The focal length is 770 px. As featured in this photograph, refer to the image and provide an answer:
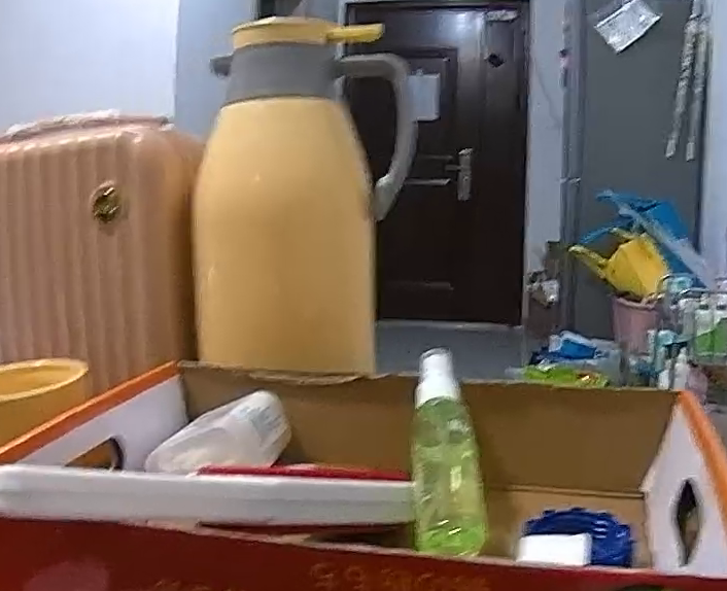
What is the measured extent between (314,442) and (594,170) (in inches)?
106.37

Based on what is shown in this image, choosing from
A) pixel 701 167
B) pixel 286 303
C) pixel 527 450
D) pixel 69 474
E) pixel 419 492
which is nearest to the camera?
pixel 69 474

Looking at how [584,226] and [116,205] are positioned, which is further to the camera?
[584,226]

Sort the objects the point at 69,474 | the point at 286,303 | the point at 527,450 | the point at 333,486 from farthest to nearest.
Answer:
1. the point at 286,303
2. the point at 527,450
3. the point at 333,486
4. the point at 69,474

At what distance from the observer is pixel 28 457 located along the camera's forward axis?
35.0 centimetres

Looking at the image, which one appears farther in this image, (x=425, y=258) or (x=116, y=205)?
(x=425, y=258)

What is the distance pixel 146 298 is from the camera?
56.9cm

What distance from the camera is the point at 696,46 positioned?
276.2 cm

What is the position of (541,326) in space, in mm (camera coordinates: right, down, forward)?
(895, 150, 3820)

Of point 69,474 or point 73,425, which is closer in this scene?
point 69,474

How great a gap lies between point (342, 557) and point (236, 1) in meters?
3.444

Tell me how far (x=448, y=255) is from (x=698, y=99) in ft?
7.272

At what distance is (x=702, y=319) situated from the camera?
1842 mm

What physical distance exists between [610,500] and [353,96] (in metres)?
4.693

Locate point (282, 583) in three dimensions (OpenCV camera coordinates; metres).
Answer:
(-0.029, 0.094, 0.242)

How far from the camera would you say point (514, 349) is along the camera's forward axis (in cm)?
422.8

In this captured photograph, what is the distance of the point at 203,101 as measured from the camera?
120.12 inches

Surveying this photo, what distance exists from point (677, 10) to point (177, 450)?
9.782ft

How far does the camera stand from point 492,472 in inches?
17.71

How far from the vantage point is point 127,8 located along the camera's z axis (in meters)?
2.785

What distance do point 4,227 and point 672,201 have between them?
2.765 meters

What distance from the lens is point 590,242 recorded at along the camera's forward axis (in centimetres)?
284.8

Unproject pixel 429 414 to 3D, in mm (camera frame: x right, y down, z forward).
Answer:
(35, 63, 403)
